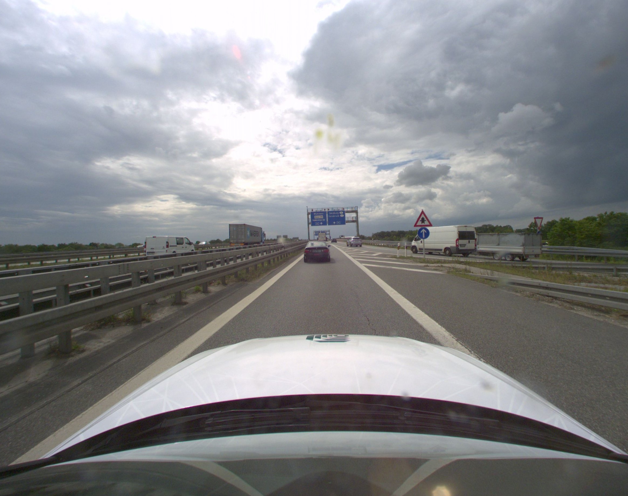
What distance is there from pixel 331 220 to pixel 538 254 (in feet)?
205

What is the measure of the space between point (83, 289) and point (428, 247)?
22280mm

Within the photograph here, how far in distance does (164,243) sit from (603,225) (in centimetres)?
8164

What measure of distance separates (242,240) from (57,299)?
35826 millimetres

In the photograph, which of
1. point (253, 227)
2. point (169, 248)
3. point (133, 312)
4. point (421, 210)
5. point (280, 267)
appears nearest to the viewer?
point (133, 312)

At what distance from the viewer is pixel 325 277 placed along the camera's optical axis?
1034cm

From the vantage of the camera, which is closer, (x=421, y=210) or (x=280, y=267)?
(x=280, y=267)

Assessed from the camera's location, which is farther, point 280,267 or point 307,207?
point 307,207

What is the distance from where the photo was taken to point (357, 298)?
665cm

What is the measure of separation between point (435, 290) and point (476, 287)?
1.33 m

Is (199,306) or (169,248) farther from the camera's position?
(169,248)

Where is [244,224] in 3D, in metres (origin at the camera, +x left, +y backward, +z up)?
(10.50, -39.81, 3.55)

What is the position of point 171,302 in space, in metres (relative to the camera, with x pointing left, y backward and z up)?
(3.56, -6.74, -1.34)

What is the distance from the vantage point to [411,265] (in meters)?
13.3

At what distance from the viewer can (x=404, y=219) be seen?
53.0ft

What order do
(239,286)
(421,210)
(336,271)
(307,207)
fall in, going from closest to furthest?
(239,286), (336,271), (421,210), (307,207)

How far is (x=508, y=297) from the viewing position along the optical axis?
603 centimetres

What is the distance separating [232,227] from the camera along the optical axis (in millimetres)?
39354

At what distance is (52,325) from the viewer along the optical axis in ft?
10.6

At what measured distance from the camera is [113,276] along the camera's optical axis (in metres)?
4.32

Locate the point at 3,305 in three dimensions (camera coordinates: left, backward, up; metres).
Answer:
(4.25, -3.79, -0.77)

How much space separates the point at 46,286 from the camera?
334 centimetres

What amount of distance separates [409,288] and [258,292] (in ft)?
14.5
